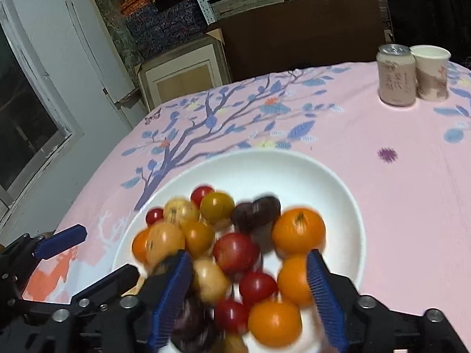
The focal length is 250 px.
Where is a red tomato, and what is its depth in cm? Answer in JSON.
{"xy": [235, 252], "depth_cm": 19.0}
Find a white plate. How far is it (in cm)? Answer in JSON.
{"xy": [251, 173], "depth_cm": 28.9}
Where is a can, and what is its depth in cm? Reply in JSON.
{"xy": [395, 59], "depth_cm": 27.5}
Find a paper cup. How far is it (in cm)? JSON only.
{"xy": [430, 58], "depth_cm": 25.1}
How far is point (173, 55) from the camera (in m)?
1.245
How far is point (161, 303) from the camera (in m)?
0.079
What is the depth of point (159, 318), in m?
0.072
